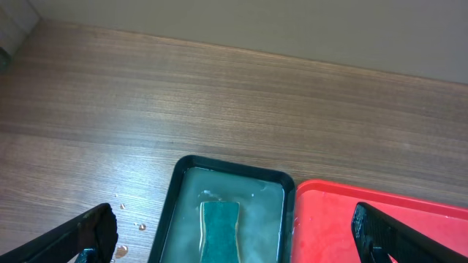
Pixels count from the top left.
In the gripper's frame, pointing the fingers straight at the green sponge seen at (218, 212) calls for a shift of 2 centimeters to the left and 19 centimeters down.
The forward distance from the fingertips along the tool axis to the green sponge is 19 centimeters.
